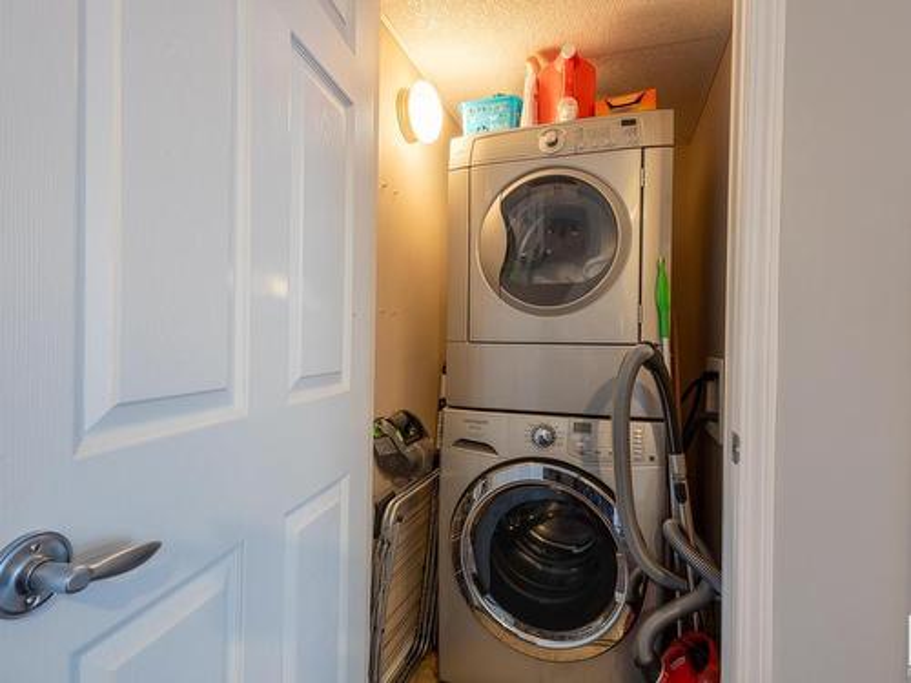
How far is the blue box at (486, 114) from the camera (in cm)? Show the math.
Endpoints: (460, 117), (522, 108)
Physical span: about 22.9 cm
Span in pixels = sqrt((522 - 460)^2 + (117 - 108)^2) = 63 px
Focal length: about 470 px
Depth = focal length * physical span / span in pixels = 470 * 22.9 / 63 = 170.8 cm
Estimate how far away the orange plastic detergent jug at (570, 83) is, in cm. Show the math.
Endpoints: (553, 49), (553, 122)
Physical span: about 25.3 cm
Span in pixels = 122 - 49 = 73 px
Depth = focal length * physical span / span in pixels = 470 * 25.3 / 73 = 162.9 cm
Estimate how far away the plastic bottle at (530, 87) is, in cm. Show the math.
Endpoints: (531, 56), (528, 126)
Physical span: about 24.8 cm
Span in pixels = sqrt((531 - 528)^2 + (126 - 56)^2) = 70 px
Depth = focal length * physical span / span in pixels = 470 * 24.8 / 70 = 166.5 cm
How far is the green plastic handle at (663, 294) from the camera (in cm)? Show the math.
Endpoints: (662, 258), (662, 340)
Physical span: about 24.0 cm
Span in pixels = 340 - 258 = 82 px
Depth = focal length * physical span / span in pixels = 470 * 24.0 / 82 = 137.6 cm
